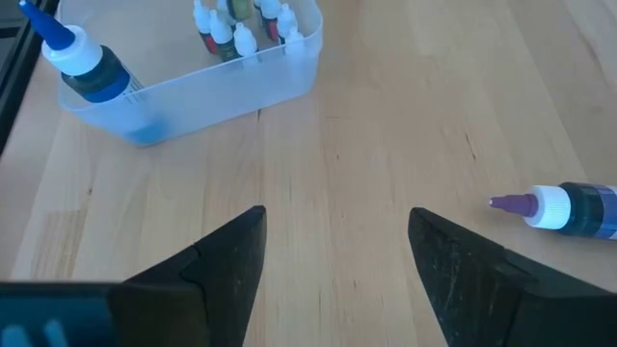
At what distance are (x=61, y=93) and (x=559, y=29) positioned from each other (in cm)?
40.3

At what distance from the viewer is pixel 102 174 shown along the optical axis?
0.836ft

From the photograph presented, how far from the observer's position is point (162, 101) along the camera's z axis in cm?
21.8

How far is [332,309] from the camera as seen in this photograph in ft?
0.661

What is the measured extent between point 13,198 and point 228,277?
28.4cm

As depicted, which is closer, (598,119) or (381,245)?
(381,245)

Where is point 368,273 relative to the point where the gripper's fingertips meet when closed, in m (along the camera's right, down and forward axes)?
(0.031, 0.049, 0.099)

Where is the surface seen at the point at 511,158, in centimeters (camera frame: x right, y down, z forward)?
(15.4, -1.0, 23.3)

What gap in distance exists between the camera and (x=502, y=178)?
0.227 metres

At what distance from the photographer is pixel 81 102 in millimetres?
206

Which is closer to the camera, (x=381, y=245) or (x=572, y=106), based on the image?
(x=381, y=245)

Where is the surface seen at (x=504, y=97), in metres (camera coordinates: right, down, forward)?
(0.162, -0.061, 0.254)

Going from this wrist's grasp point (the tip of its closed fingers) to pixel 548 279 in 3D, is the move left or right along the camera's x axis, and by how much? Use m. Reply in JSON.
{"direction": "right", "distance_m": 0.036}

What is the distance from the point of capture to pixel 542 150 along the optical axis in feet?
0.766

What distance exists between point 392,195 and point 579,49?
0.216m

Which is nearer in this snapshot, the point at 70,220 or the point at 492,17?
the point at 70,220

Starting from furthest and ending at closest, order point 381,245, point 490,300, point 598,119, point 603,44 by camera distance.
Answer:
point 603,44 → point 598,119 → point 381,245 → point 490,300

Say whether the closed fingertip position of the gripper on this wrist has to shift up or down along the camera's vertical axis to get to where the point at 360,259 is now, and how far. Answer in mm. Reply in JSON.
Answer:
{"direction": "down", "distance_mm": 41}

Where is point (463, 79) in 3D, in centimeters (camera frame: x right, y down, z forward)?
(13.3, -7.9, 26.5)

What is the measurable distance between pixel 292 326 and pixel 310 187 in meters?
0.096

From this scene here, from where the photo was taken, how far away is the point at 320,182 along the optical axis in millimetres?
237

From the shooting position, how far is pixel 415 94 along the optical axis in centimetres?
26.2

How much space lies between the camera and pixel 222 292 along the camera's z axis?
0.072m

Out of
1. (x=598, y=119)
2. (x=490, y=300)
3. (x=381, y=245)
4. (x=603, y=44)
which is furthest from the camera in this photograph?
(x=603, y=44)

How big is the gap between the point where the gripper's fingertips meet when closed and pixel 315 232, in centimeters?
11.6

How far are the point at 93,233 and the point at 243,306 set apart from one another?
0.206 m

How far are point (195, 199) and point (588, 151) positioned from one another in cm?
29.8
